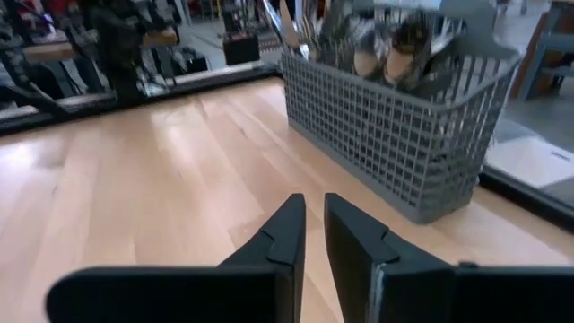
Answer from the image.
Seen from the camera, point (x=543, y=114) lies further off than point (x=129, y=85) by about 66.0 in.
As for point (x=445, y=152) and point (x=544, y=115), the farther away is point (x=544, y=115).
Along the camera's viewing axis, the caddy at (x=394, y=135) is 11.3 in out.
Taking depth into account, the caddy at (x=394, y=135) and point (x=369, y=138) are 1.7 in apart.
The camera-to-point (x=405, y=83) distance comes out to 10.6 in.
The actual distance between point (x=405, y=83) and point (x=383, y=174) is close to 4.0 in.
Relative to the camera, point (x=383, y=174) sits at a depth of 12.7 in.
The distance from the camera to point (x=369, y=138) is 12.9 in.
